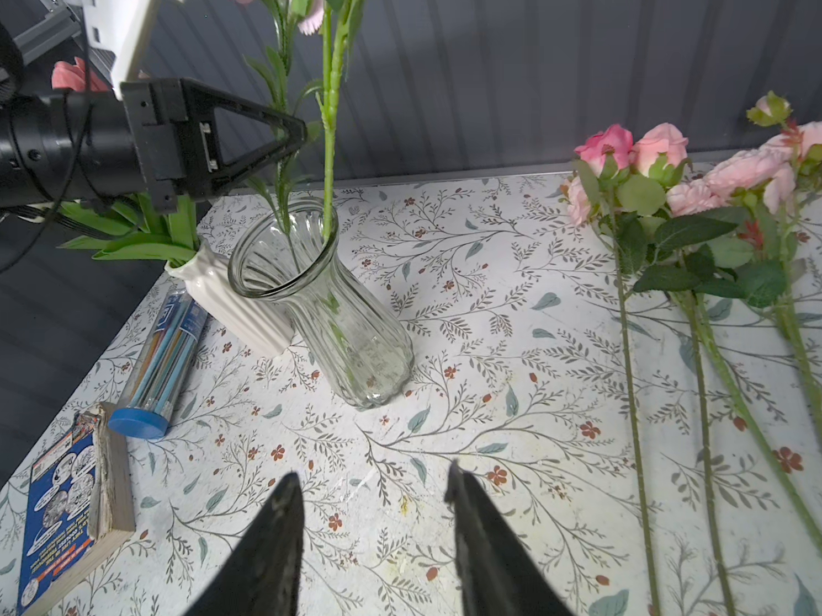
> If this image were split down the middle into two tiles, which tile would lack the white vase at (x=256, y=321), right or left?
Right.
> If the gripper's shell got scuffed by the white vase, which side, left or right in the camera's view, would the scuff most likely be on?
Left.
